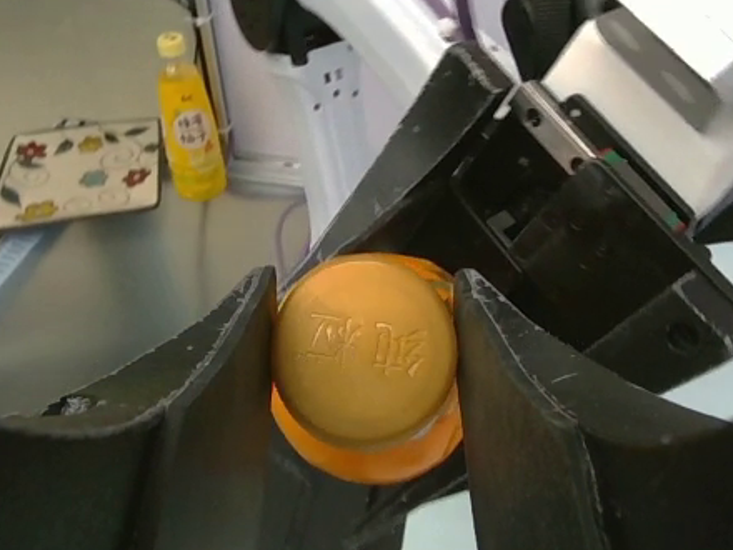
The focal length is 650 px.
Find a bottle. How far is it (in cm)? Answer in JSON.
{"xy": [189, 125], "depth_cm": 78.3}
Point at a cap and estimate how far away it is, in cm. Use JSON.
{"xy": [170, 42], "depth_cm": 73.7}
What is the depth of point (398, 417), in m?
0.126
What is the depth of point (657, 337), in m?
0.168
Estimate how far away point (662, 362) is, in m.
0.168
